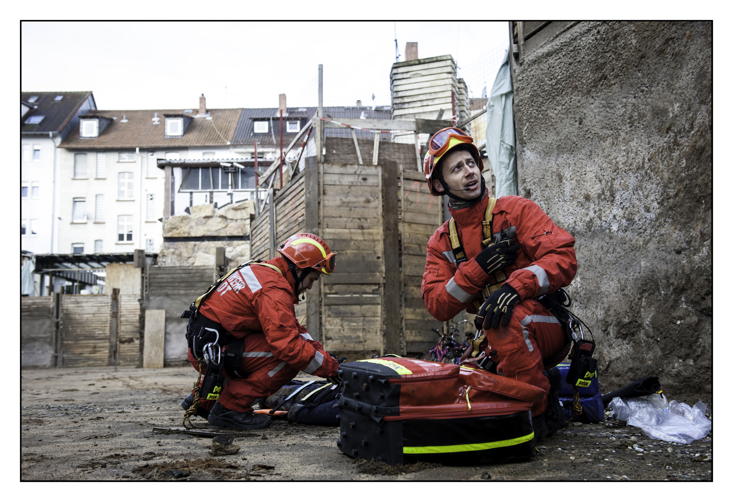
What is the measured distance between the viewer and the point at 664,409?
357 centimetres

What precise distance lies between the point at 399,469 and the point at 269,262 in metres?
2.55

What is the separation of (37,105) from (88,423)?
41755mm

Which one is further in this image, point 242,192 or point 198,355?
point 242,192

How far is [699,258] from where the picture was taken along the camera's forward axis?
387cm

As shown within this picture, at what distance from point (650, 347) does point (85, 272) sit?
1340 inches

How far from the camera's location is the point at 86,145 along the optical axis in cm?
3631

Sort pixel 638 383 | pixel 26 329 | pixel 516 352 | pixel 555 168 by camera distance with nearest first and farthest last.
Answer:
pixel 516 352, pixel 638 383, pixel 555 168, pixel 26 329

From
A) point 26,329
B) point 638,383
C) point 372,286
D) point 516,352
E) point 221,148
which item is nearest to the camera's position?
point 516,352

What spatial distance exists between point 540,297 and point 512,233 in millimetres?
431

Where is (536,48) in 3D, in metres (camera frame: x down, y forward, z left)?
(-2.12, 5.67, -1.77)

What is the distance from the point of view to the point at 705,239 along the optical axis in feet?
12.5

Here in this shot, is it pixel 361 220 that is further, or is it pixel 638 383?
pixel 361 220

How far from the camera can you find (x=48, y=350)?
1752 cm

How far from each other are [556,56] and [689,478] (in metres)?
4.19

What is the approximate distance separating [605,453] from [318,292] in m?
7.63

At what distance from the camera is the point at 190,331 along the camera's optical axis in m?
4.40

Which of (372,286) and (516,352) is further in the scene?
(372,286)

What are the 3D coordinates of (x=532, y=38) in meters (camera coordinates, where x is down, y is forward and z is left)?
(-2.26, 5.77, -1.76)

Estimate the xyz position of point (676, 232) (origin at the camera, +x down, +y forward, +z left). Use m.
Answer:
(-0.14, 4.05, -2.31)

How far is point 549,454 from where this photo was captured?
2.90 meters

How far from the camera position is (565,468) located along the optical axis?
103 inches

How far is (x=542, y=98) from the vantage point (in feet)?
18.2
